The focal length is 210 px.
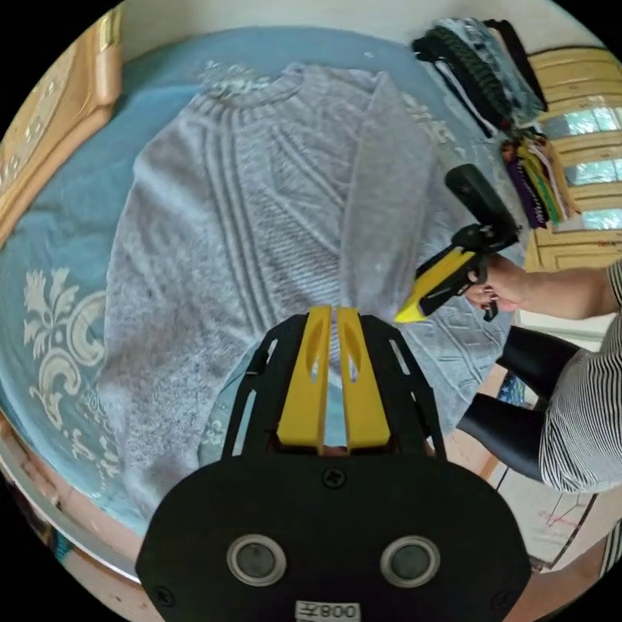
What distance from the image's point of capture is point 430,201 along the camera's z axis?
40.3cm

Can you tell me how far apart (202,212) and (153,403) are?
0.247 meters

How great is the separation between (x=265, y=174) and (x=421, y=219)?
1.069ft

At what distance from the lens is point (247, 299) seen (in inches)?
10.66

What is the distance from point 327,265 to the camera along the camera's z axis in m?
0.314

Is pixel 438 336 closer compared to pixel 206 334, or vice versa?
pixel 206 334

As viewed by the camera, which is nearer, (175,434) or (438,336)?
(175,434)

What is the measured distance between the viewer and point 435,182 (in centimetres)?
40.5

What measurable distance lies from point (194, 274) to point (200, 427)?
20.7 cm

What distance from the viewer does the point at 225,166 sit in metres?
0.249

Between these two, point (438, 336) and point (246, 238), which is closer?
point (246, 238)

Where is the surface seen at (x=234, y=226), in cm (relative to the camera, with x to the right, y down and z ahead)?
(-10.2, -11.0, 26.2)

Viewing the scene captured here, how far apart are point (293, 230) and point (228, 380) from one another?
23.0cm

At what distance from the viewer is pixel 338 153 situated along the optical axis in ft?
1.034

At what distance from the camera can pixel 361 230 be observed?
338 mm

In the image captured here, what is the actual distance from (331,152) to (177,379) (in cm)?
41.5

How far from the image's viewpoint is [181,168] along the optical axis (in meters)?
0.222

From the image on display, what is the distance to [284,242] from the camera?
290 millimetres

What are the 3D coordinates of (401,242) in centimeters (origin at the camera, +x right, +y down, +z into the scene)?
(17.1, -13.3, 37.4)

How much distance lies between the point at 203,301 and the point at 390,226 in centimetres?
33.5

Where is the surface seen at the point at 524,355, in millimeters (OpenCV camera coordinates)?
(903, 184, 604)

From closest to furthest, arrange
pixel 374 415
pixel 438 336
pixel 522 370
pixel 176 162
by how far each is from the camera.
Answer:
pixel 374 415 < pixel 176 162 < pixel 438 336 < pixel 522 370

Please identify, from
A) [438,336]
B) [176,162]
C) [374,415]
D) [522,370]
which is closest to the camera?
[374,415]
